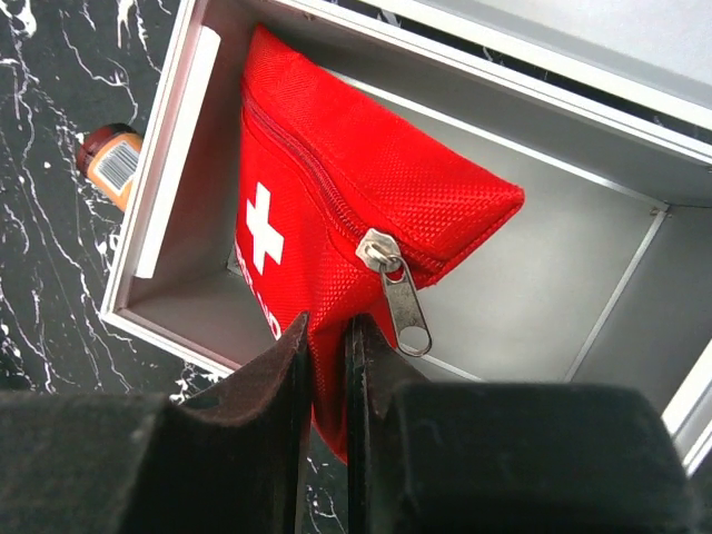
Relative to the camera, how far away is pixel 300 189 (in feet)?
0.478

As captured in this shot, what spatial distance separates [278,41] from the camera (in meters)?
0.185

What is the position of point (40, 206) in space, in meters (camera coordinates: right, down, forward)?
(-0.244, -0.050, 0.334)

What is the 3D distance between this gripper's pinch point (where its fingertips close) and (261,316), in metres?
0.120

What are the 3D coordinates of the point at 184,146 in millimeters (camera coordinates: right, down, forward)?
(-75, -54, 188)

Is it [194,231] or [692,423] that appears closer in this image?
[692,423]

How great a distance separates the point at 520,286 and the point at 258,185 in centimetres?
18.2

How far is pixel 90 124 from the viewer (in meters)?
0.314

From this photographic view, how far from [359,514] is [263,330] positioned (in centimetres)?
17.6

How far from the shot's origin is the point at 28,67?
315 mm

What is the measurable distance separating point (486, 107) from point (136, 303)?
7.57 inches

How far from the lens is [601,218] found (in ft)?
0.853

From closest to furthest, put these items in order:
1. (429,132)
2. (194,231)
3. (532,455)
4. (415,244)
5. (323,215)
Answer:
1. (532,455)
2. (415,244)
3. (323,215)
4. (194,231)
5. (429,132)

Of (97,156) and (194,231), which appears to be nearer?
(194,231)

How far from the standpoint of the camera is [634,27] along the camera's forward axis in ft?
0.766

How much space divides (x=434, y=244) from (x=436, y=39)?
0.089m

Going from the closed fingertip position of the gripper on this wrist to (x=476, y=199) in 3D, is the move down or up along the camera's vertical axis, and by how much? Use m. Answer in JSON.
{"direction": "up", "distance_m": 0.035}

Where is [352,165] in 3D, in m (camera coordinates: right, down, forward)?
(-0.001, -0.032, 0.130)

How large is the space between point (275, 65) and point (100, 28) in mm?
210

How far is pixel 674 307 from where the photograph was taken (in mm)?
203

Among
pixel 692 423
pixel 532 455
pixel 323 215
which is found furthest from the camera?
pixel 692 423

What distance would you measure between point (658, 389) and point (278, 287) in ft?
0.541

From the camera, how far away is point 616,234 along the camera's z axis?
10.24 inches

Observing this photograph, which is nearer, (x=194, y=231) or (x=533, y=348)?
(x=194, y=231)

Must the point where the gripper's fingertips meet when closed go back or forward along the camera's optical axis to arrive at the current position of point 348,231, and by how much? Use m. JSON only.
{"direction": "back", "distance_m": 0.025}

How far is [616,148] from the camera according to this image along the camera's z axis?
0.588 ft

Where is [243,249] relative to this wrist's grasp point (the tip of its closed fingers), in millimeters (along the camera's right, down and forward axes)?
(-43, -26, 49)
